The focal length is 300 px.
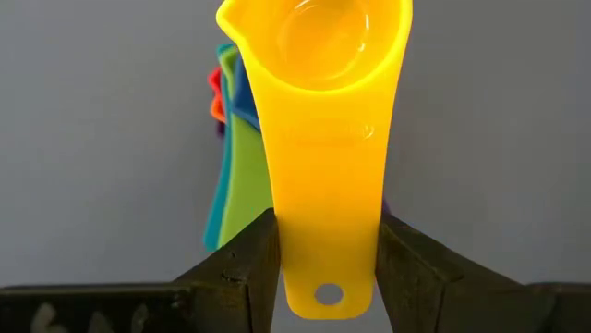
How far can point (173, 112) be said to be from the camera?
0.714 ft

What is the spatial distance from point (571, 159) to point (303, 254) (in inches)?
9.21

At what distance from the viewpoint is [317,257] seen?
10.0cm

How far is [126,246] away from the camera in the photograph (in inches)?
8.71

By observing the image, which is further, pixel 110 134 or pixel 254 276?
pixel 110 134

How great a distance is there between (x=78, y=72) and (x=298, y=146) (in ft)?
0.709

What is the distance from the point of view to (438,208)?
0.219m

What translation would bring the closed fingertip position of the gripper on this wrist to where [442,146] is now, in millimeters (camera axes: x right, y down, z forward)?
(95, -36, 107)

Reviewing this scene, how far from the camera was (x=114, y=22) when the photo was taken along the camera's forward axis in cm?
21.5

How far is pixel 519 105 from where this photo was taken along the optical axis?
0.215 meters

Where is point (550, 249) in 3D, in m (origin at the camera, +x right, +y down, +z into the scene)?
(0.188, 0.059, 0.220)

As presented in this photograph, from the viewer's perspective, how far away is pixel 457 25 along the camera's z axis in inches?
8.30

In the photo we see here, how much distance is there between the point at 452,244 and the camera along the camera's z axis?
22.0cm

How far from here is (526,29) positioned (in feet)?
0.695

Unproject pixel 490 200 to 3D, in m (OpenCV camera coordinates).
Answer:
(0.142, 0.023, 0.219)

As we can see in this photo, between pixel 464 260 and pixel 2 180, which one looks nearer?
pixel 464 260

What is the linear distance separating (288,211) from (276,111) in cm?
3.1

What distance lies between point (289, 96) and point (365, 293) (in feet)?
0.236

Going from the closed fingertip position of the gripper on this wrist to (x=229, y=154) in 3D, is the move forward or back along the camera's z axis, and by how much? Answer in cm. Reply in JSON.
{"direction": "forward", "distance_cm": 4.3}

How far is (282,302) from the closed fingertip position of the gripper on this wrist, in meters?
0.137

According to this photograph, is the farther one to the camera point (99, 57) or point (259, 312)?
point (99, 57)

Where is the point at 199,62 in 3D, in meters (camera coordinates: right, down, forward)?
(-0.071, -0.077, 0.216)

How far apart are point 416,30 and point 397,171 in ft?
0.329

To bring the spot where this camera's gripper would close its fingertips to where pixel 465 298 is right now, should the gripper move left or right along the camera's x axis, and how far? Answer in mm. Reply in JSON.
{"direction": "right", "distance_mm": 20}
